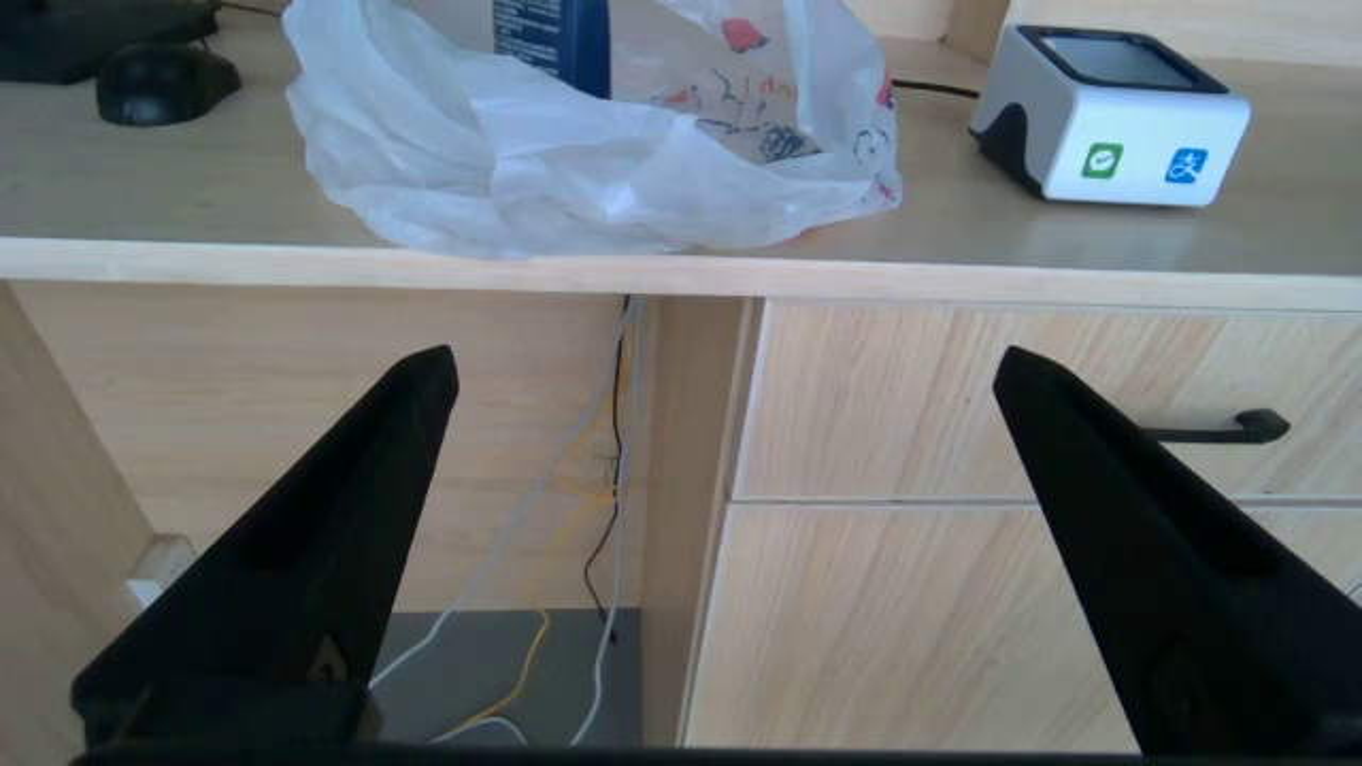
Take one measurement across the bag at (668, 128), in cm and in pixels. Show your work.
Actual span ≈ 28.6 cm
Opposite edges: (299, 128), (894, 128)
Apparent span = 894 - 299 = 595 px
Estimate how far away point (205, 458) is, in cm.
94.4
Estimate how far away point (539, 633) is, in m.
1.122
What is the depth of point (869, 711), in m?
0.522
